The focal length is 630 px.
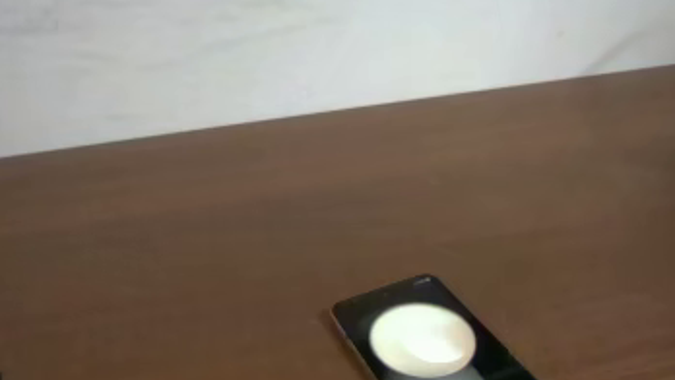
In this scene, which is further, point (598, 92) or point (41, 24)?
point (598, 92)

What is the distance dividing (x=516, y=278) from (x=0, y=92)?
46.4cm

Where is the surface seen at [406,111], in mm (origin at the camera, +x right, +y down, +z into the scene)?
(67, -78, 630)

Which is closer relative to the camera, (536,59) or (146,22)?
(146,22)

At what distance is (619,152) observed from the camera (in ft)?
1.758

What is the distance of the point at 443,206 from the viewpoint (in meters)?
0.472

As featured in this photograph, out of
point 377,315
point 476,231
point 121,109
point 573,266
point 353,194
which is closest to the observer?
point 377,315

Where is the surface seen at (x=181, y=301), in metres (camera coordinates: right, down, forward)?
(-0.097, 0.069, 0.387)

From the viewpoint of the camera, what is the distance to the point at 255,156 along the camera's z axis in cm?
55.7

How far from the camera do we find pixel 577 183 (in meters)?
0.494

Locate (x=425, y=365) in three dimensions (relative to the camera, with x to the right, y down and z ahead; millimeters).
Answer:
(45, 90, 324)

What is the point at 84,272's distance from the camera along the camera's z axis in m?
0.417

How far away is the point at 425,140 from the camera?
57.0cm

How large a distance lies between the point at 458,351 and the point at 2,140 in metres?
0.463

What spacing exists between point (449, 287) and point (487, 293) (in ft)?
0.076

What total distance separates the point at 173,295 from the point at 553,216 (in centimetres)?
26.9

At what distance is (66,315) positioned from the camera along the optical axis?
14.95 inches

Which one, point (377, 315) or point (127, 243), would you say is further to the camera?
point (127, 243)

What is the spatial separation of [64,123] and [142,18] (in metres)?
0.124

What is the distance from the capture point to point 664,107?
612mm

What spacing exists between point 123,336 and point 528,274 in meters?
0.249

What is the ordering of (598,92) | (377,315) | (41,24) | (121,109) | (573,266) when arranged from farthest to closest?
1. (598,92)
2. (121,109)
3. (41,24)
4. (573,266)
5. (377,315)

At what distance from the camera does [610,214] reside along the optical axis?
1.496 feet
